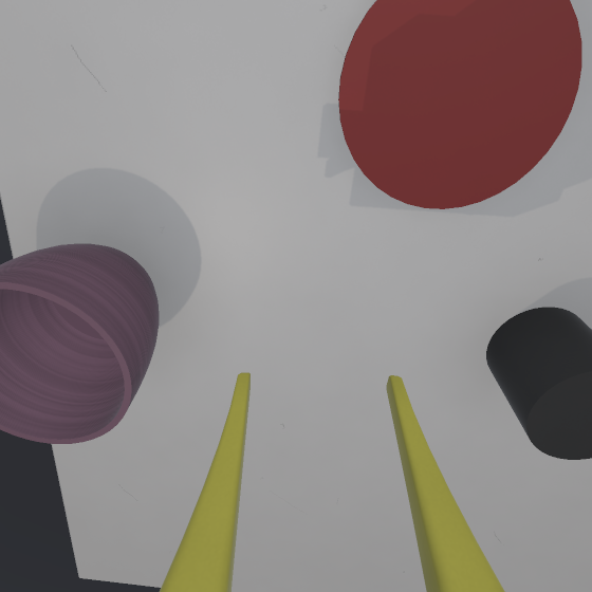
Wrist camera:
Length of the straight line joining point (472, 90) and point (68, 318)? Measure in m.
0.209
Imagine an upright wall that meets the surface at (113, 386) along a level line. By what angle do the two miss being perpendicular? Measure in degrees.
83
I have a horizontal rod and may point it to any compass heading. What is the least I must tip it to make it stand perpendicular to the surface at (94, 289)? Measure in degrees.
2
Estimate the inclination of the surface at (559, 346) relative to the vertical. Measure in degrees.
0
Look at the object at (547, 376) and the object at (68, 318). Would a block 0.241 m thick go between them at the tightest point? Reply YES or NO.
NO
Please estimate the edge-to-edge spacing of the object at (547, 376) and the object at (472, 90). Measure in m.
0.064
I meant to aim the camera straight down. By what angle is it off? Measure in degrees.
28
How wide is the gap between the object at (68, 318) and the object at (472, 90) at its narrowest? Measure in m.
0.104
